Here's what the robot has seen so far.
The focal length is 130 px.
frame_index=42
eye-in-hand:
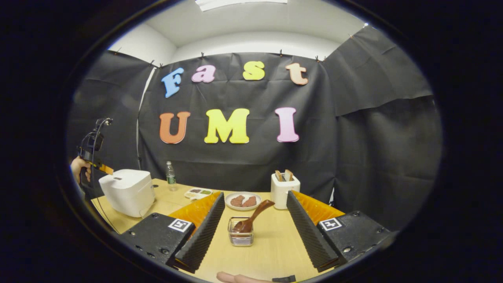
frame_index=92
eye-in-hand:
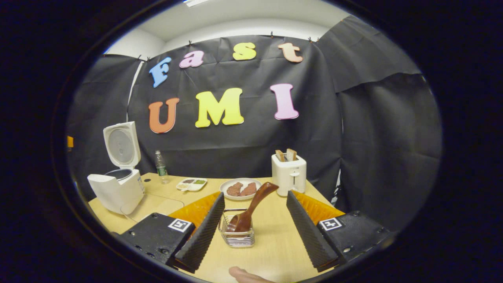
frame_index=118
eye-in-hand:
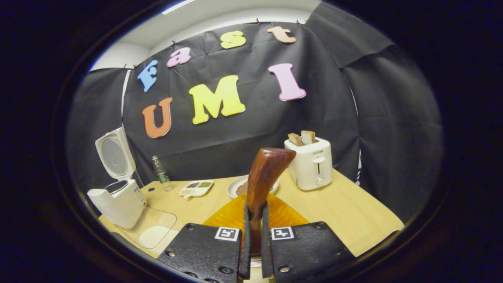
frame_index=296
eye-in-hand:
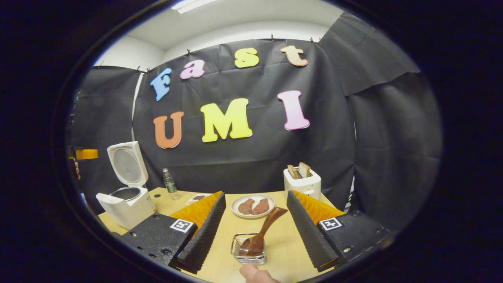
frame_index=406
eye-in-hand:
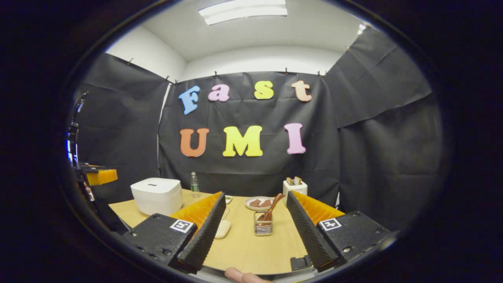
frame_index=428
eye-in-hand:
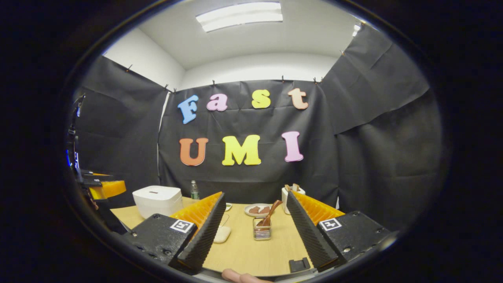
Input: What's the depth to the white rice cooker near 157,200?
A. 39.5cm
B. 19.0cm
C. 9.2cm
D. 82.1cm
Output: A
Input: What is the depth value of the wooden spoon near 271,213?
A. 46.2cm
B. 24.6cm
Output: A
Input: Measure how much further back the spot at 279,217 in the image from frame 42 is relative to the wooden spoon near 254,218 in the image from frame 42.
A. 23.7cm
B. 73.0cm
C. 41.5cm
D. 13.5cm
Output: D
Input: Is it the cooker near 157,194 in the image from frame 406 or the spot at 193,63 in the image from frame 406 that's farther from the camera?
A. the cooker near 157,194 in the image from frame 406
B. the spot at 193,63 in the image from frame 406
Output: B
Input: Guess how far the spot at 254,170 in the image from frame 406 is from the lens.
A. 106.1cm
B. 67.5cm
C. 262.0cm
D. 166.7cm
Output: A
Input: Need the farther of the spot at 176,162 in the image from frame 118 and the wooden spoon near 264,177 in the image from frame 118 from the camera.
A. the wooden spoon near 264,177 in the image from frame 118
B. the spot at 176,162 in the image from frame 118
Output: B
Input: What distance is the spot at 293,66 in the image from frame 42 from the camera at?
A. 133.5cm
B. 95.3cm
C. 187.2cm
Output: B
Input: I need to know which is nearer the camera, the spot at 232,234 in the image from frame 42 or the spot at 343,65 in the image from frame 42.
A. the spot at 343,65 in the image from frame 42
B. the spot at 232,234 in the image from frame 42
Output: B
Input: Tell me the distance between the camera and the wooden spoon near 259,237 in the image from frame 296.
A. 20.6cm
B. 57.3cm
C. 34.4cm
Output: A
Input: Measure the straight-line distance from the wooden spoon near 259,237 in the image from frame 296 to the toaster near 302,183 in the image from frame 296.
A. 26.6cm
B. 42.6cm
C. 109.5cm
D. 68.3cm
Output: A
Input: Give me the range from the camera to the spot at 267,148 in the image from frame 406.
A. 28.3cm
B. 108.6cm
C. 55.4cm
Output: B
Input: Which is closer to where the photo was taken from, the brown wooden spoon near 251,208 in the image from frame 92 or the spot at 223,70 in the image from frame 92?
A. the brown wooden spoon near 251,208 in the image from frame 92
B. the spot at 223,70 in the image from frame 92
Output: A
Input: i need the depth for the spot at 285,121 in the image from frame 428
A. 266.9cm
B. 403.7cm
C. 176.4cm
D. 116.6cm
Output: D
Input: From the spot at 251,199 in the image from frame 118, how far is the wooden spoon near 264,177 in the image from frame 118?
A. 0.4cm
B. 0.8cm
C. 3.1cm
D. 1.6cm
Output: C
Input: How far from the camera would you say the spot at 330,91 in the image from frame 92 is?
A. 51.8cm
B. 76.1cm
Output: B
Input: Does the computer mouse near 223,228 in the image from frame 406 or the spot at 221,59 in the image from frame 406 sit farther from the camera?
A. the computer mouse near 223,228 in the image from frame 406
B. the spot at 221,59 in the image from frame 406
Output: B
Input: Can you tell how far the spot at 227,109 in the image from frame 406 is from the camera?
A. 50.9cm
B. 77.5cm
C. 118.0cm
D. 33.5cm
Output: C
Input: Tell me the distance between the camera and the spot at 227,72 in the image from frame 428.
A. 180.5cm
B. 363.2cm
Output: A
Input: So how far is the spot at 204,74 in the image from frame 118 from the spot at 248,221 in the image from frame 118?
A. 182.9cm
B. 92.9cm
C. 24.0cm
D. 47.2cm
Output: B
